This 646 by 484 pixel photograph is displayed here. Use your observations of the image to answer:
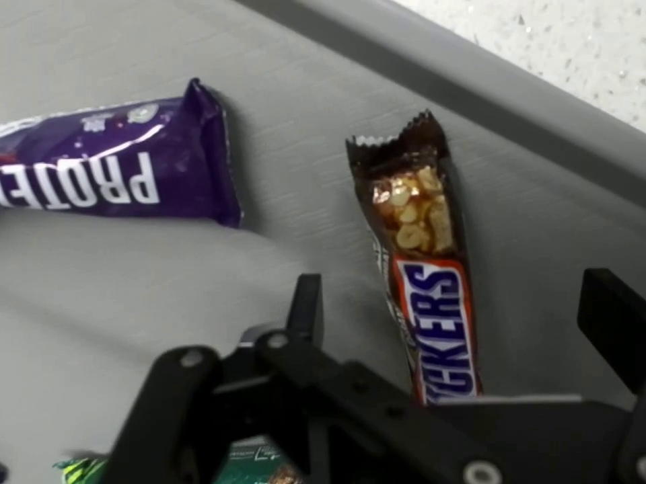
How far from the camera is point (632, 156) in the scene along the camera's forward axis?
14.3cm

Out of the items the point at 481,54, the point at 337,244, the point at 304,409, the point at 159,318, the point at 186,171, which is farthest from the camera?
the point at 159,318

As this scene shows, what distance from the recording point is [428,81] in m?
0.151

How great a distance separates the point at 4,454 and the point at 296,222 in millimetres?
181

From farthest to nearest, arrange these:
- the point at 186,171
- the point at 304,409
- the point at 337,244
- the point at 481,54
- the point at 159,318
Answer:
the point at 159,318, the point at 337,244, the point at 186,171, the point at 481,54, the point at 304,409

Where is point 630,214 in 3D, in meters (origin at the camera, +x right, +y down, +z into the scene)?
(0.108, -0.010, 0.165)

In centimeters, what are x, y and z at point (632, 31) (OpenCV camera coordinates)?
(9.7, -6.6, 14.6)

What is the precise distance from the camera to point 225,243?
0.613ft

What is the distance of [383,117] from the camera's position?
163 millimetres

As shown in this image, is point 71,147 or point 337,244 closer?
point 71,147

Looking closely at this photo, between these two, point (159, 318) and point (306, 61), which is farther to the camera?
point (159, 318)

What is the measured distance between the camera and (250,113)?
6.59 inches

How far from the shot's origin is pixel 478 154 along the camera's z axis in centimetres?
16.4

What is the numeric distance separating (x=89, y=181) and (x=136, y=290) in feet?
0.186

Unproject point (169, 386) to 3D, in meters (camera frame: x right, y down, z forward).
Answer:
(-0.030, 0.029, 0.100)

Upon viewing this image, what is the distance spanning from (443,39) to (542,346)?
0.124m

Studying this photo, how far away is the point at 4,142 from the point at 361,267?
0.123 metres

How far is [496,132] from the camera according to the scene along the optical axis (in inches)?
6.29

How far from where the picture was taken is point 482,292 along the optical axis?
0.601 ft

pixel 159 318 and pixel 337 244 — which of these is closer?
pixel 337 244

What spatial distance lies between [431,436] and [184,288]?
0.140 metres

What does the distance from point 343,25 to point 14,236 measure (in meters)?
0.146

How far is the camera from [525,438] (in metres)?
0.083
